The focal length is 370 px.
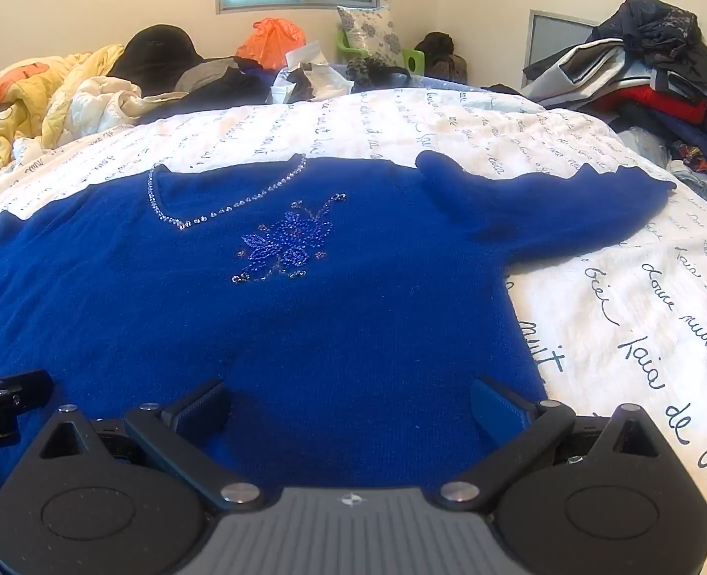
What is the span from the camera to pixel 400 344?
0.538ft

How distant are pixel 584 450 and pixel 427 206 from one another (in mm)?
229

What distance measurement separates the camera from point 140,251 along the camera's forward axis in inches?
9.21

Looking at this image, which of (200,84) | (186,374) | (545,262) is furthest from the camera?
(200,84)

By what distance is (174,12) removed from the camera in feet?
4.974

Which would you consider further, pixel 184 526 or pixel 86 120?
pixel 86 120

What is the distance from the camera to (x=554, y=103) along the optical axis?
137.3 centimetres

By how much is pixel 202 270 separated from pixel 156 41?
976 millimetres

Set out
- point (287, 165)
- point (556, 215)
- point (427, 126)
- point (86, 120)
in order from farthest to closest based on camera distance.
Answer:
point (86, 120) > point (427, 126) > point (287, 165) > point (556, 215)

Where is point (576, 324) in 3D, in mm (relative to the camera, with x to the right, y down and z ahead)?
(123, 20, 179)

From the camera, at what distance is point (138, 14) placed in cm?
140.3

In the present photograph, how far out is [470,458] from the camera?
0.119 meters

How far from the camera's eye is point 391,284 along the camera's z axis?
0.641 feet

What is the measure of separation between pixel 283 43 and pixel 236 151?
4.078 feet

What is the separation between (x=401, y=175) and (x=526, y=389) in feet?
0.780

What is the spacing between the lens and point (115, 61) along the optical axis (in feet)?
2.387

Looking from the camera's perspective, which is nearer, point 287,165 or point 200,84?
point 287,165

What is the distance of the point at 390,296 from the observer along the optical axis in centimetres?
18.8

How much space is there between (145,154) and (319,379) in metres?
0.462

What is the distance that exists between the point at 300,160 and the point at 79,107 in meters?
0.690

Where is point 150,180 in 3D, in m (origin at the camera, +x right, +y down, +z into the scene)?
(-0.211, -0.112, 0.337)

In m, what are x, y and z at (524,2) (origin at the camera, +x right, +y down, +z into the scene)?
(1.106, -1.851, 1.695)
